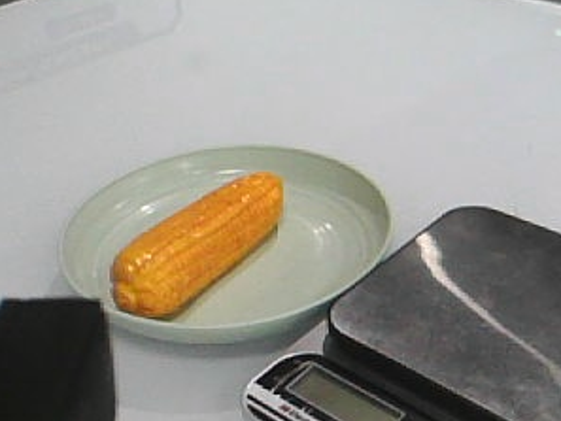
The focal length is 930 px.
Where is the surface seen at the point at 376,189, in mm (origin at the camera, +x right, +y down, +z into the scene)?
(60, -13, 582)

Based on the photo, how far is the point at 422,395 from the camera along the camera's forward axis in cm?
43.3

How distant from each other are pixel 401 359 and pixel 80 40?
59.9 centimetres

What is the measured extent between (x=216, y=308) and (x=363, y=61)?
1.270ft

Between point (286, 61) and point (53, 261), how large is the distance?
34.3cm

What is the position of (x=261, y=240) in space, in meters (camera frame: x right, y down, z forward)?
(-0.012, 0.018, 0.582)

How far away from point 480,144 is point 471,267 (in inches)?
8.63

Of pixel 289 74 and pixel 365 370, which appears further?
pixel 289 74

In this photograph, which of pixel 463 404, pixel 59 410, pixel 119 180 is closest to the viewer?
pixel 59 410

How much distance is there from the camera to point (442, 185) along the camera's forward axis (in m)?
0.64

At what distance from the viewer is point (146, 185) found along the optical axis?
62.8cm

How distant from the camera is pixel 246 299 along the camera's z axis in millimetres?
532

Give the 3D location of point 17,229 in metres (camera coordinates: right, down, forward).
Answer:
(-0.173, 0.011, 0.628)

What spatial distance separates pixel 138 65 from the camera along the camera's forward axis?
2.832 ft

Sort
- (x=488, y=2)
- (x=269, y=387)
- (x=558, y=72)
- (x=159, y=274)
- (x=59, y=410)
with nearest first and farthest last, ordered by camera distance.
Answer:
1. (x=59, y=410)
2. (x=269, y=387)
3. (x=159, y=274)
4. (x=558, y=72)
5. (x=488, y=2)

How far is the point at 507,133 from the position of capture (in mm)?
704

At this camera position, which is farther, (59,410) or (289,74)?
(289,74)

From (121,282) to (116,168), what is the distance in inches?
7.85

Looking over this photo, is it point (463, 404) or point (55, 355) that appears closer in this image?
point (55, 355)

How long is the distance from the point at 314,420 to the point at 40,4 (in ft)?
2.42

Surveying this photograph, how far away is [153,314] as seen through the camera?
511mm

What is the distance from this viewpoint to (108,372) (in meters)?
0.11

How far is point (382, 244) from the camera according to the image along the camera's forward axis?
535 millimetres
